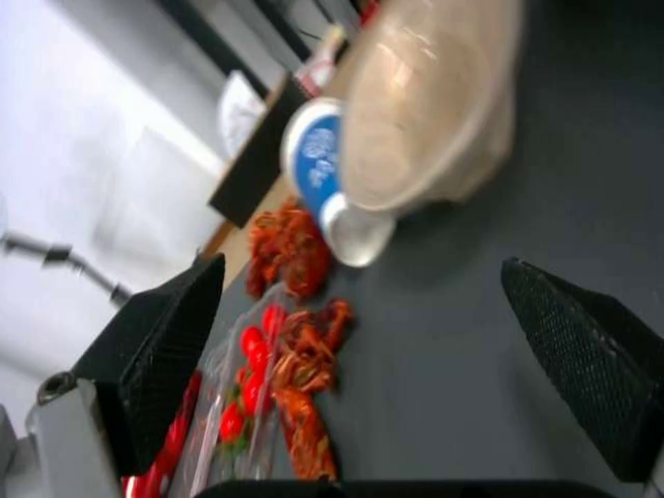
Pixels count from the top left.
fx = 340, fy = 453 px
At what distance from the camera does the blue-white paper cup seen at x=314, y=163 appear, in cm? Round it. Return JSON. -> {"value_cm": 31}
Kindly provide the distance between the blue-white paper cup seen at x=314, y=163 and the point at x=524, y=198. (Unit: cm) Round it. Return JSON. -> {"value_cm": 18}
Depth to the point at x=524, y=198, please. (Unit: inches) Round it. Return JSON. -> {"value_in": 8}
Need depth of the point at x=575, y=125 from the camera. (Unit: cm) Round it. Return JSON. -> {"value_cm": 19}
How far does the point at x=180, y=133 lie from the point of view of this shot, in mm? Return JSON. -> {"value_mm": 727}
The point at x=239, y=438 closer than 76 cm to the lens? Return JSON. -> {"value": true}
